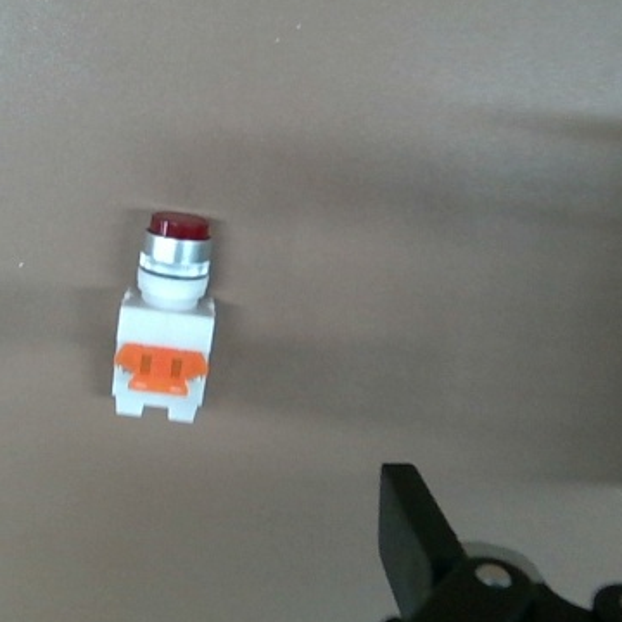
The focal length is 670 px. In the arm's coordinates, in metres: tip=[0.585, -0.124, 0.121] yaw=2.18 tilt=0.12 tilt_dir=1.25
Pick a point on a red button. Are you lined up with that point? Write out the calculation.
Red button: at (170, 330)
Going straight down, the gripper lands at: (180, 360)
Offset right in the image ≈ -0.004 m
Offset up in the image ≈ 0.012 m
Image right, in the arm's axes = (cos(yaw), sin(yaw)) = (cos(2.18), sin(2.18)) = (-0.572, 0.820)
Image up, in the arm's axes = (-sin(yaw), cos(yaw)) = (-0.820, -0.572)
Move = offset right × image right + offset up × image up = -0.004 × (-0.572, 0.820) + 0.012 × (-0.820, -0.572) = (-0.008, -0.010) m
Target = tip + move = (0.585, -0.124) + (-0.008, -0.010) = (0.577, -0.134) m
Distance to move = √((-0.008)² + (-0.010)²) = 0.013 m
Lined up (within 0.02 m)? 0.013 < 0.02, so yes
